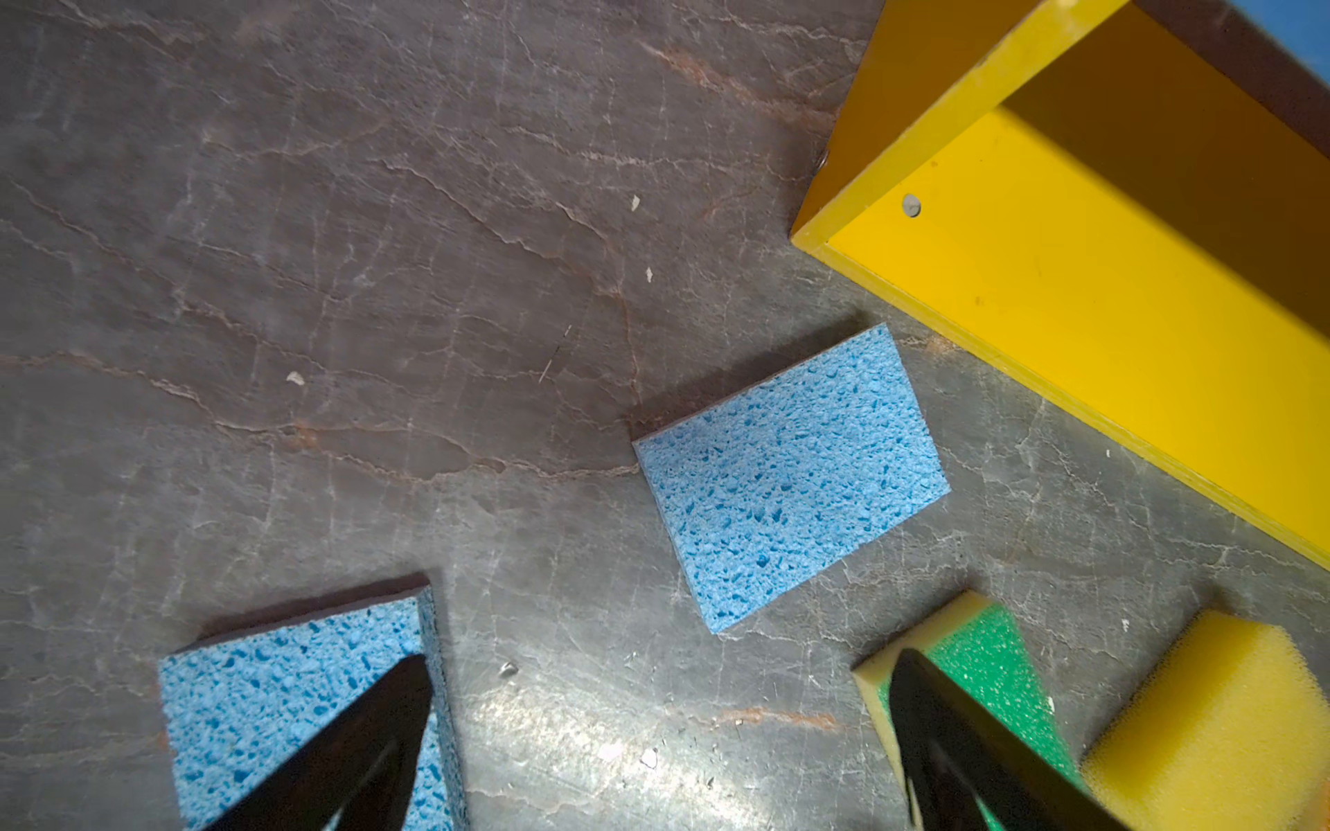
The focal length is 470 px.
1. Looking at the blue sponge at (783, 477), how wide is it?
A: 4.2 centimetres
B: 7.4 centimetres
B: 7.4 centimetres
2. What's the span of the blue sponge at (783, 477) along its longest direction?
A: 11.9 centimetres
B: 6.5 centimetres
A: 11.9 centimetres
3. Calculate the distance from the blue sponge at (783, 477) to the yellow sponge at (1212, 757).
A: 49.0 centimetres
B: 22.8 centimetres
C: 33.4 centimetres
B: 22.8 centimetres
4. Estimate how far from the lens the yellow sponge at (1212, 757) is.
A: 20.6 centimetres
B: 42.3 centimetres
A: 20.6 centimetres
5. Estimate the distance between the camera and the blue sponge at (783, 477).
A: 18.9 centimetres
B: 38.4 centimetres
A: 18.9 centimetres
